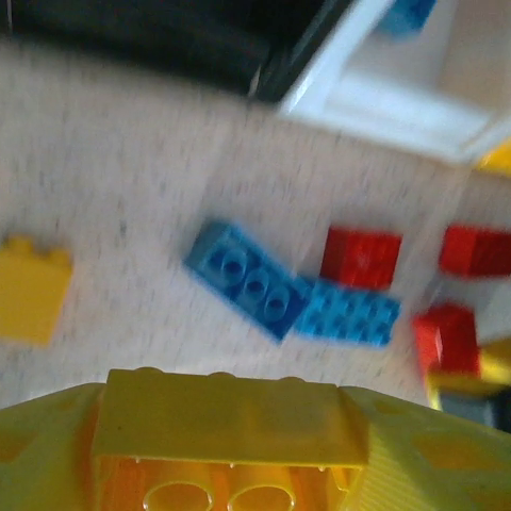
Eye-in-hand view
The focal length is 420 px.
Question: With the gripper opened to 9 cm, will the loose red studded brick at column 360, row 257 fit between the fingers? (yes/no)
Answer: yes

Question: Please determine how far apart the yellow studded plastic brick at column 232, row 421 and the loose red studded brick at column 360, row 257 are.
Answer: 16.7 cm

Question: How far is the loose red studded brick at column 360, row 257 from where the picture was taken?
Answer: 22.4 cm

